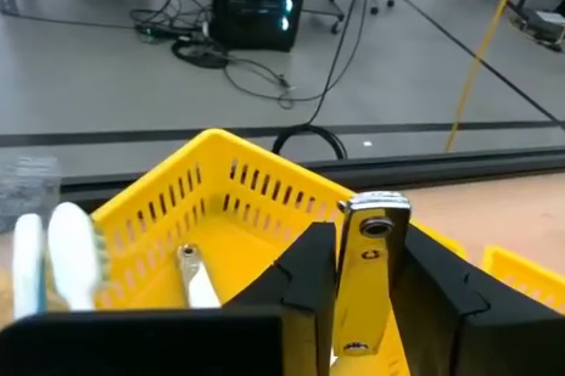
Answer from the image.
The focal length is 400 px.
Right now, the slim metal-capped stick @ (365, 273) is 2.2 centimeters from the gripper tips.
